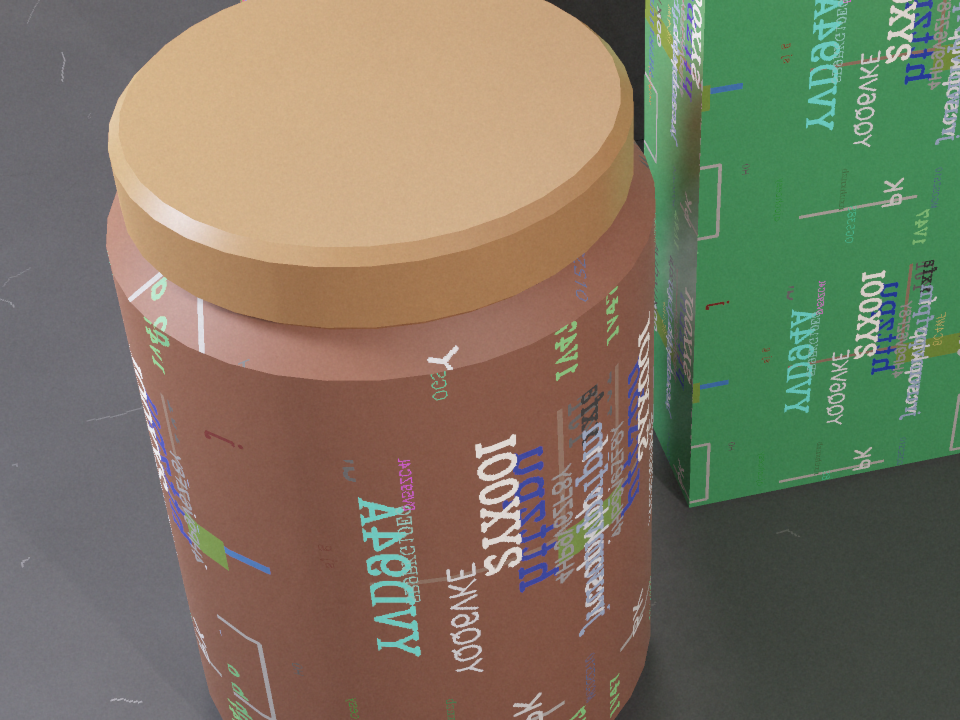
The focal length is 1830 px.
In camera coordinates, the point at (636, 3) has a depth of 0.473 metres.
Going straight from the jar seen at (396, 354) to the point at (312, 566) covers 0.046 metres.
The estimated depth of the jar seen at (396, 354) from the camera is 0.265 metres.
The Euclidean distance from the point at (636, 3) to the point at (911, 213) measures 0.142 metres.
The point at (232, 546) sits 0.300 metres from the camera.
